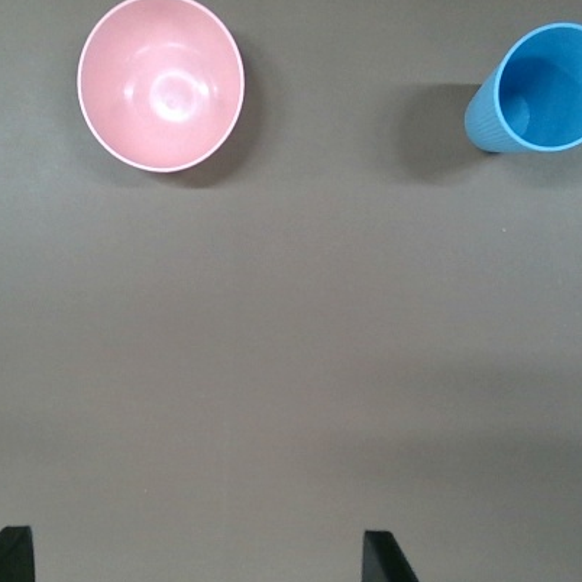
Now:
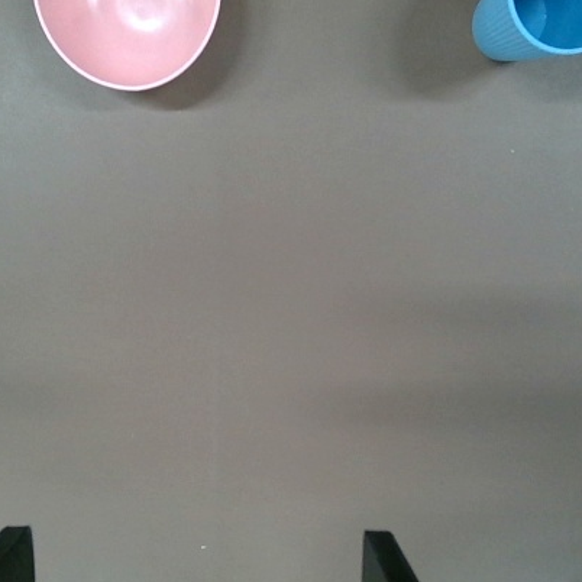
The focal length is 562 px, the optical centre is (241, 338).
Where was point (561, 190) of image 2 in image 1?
[549, 266]
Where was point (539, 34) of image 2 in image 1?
[523, 132]
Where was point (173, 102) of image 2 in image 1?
[195, 181]
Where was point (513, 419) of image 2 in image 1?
[512, 480]
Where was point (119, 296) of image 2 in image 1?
[138, 355]
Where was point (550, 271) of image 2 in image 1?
[543, 339]
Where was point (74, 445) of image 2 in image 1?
[88, 499]
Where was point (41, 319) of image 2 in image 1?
[63, 376]
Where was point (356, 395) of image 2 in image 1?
[362, 455]
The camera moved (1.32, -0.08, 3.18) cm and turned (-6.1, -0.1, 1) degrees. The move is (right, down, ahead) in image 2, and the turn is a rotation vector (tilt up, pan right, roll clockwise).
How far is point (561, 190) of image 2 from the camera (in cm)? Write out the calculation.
In image 1: (549, 266)
Lens distortion: small
Without the rotation = (549, 266) rotated by (6.1, 0.1, -1) degrees = (555, 198)
Disparity in y = 198 - 190 = 8 px, too small to triangulate
Depth by eye ~ 46.4 cm
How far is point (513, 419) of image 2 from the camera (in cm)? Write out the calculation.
In image 1: (512, 480)
Lens distortion: small
Without the rotation = (512, 480) rotated by (6.1, 0.1, -1) degrees = (510, 413)
Disparity in y = 413 - 419 = -6 px, too small to triangulate
Depth by eye ~ 52.6 cm
